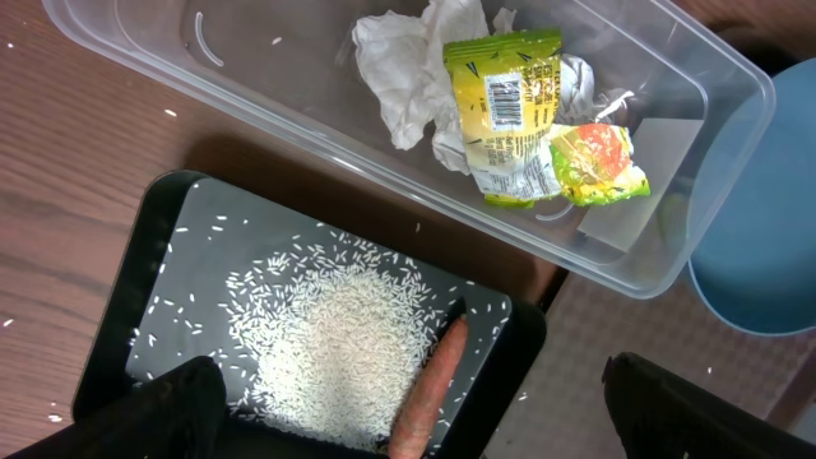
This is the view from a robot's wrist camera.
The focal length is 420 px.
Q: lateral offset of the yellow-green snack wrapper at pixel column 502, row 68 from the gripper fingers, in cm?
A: 4.6cm right
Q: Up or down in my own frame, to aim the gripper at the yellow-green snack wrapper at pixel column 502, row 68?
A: up
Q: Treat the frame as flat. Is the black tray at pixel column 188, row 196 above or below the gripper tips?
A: above
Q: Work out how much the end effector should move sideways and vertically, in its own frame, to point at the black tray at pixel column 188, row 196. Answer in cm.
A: 14.3cm left; 2.6cm down
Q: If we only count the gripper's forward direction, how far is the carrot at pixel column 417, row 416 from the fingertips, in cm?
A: ~14.8cm
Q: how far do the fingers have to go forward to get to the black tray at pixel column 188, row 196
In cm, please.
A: ~17.7cm
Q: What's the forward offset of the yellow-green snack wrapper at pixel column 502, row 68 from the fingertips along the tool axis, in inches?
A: ~5.8in
